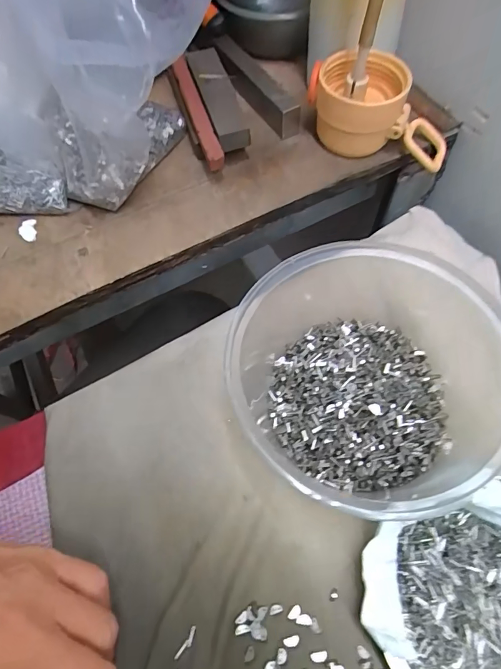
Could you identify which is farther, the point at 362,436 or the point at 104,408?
the point at 104,408

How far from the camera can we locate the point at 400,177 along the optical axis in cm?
34.6

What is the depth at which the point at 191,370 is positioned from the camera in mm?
281

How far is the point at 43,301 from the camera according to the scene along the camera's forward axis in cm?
28.2

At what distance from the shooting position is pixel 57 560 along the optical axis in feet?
0.665

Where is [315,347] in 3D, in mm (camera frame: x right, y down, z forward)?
(41, 8, 266)

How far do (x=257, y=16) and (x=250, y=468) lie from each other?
0.355 metres

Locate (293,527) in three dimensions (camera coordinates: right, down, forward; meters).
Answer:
(0.024, 0.105, 0.232)

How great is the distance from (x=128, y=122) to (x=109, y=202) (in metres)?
0.057

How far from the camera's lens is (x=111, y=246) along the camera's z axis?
302 mm

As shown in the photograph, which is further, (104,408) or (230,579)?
(104,408)

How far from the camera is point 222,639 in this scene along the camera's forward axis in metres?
0.210

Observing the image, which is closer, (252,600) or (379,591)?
(379,591)

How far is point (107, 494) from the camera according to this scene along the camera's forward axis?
0.823ft

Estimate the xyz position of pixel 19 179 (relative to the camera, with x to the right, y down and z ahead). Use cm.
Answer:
(-16.8, -11.3, 30.9)

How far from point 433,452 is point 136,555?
0.562 feet

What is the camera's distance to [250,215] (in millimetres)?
306

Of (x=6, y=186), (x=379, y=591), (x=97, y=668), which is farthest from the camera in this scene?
(x=6, y=186)

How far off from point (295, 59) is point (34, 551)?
0.437 meters

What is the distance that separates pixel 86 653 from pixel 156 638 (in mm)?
44

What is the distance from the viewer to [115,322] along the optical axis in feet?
1.603

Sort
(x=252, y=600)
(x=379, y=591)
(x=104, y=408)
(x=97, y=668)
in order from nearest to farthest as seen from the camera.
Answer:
(x=97, y=668) → (x=379, y=591) → (x=252, y=600) → (x=104, y=408)

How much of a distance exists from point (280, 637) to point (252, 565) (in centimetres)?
3.4
